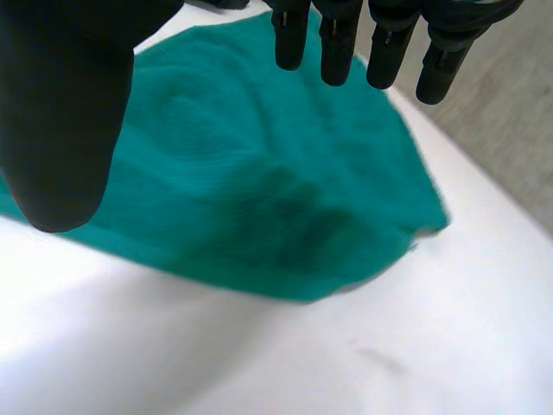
[request] What's the camera's distance to the spot at (477, 324) in meters? Roughly is fine. Just the number.
[reply] 0.32
[request] Work out how far the spot at (415, 343) is from the camera's viewpoint. Give it in meters. Roughly is fine. Just the number.
[reply] 0.27
[request] Who's farther from the camera here, the spot at (536, 370) or the spot at (473, 128)?
[reply] spot at (473, 128)
[request] Distance from camera: which is greater, the spot at (265, 289) or the spot at (430, 209)?
[reply] spot at (430, 209)
[request] Give the 3D distance separating the spot at (430, 209) and the spot at (389, 94). Give it in meters. Roughly is fine. Just the number.
[reply] 0.34
[request] Report the depth value at the spot at (389, 94). Give it in meters. Roughly is fine. Just the number.
[reply] 0.66
